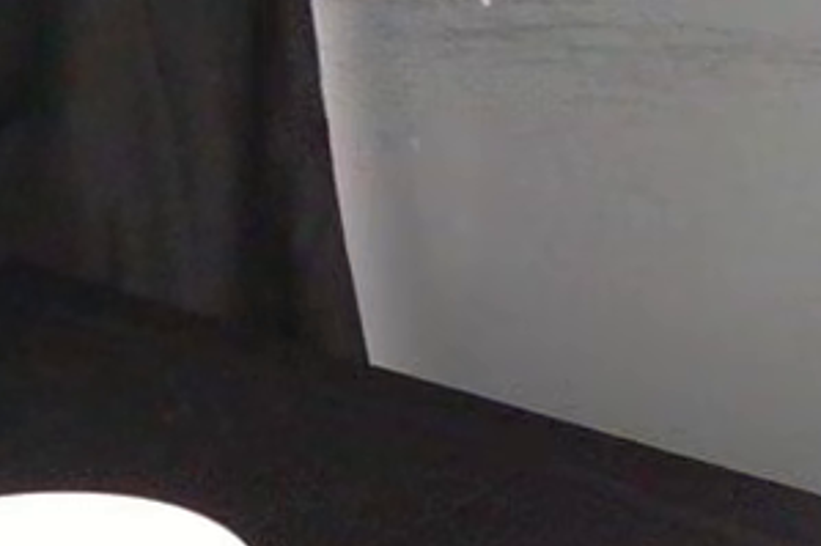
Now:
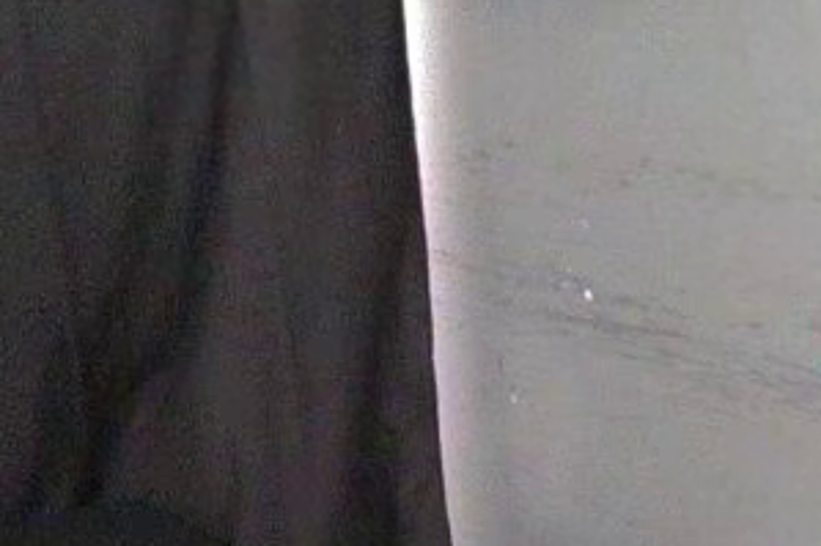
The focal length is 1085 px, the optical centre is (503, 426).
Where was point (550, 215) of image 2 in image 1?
out of view
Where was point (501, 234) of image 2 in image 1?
out of view
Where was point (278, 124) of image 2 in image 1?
out of view
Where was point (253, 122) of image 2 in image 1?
out of view
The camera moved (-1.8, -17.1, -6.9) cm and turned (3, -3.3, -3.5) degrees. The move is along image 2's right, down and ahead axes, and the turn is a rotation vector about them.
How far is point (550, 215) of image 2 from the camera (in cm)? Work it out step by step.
Same point in image 1: out of view, so can't triangulate
Depth: about 91.8 cm
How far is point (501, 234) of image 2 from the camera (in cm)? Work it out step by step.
Same point in image 1: out of view, so can't triangulate
Depth: about 96.4 cm
